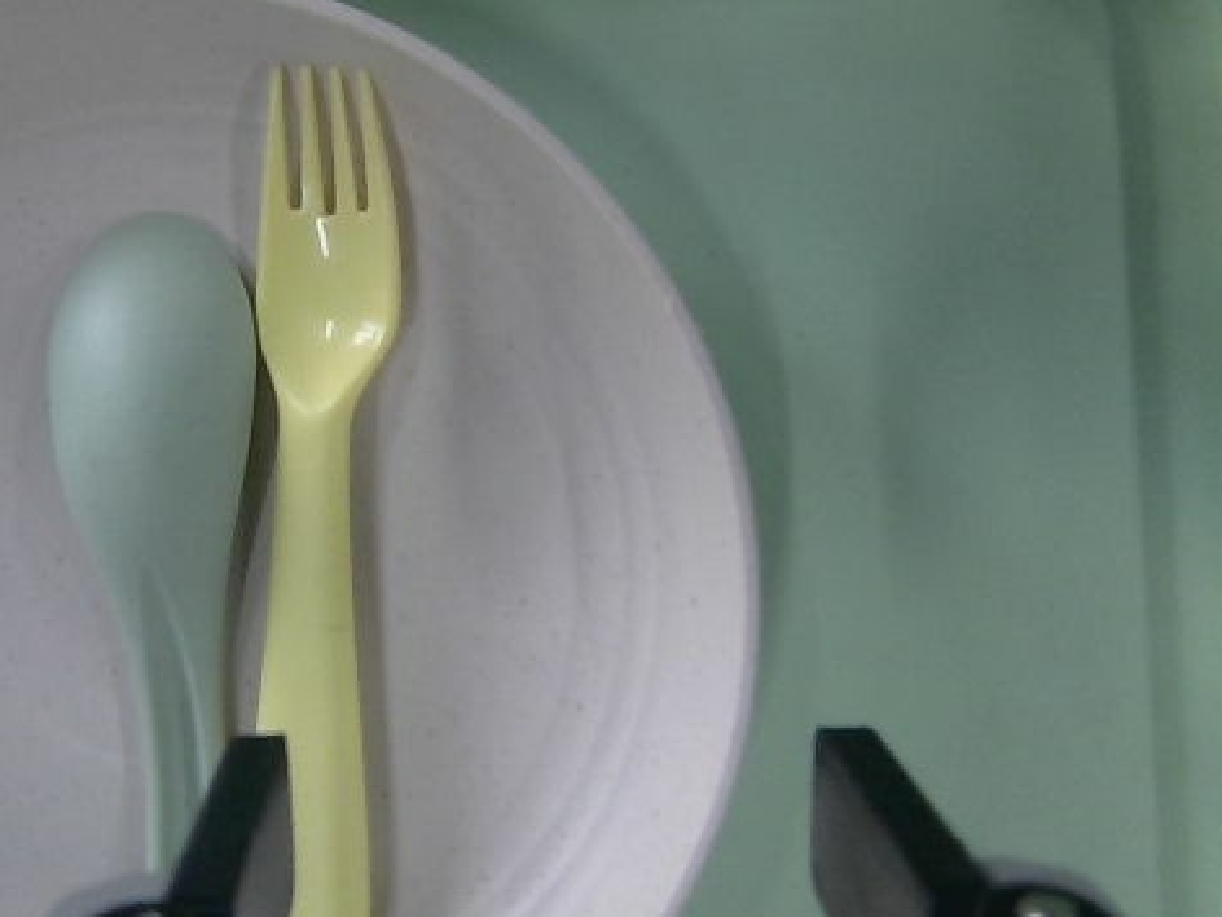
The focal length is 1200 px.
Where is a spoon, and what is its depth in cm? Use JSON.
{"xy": [151, 330], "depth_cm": 20.2}
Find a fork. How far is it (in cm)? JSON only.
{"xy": [330, 239], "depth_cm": 20.6}
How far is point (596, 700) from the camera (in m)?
0.211
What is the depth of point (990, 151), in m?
0.216
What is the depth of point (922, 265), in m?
0.216
